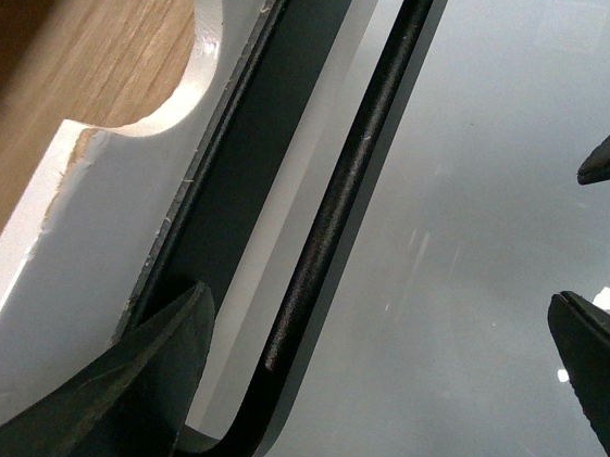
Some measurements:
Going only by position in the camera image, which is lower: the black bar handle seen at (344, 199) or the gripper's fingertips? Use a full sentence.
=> In the camera image, the gripper's fingertips appear lower than the black bar handle seen at (344, 199).
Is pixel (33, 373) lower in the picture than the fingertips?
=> Yes.
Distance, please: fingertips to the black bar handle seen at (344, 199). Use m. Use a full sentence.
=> The gap between the jaw tips and the black bar handle seen at (344, 199) is about 0.028 metres.
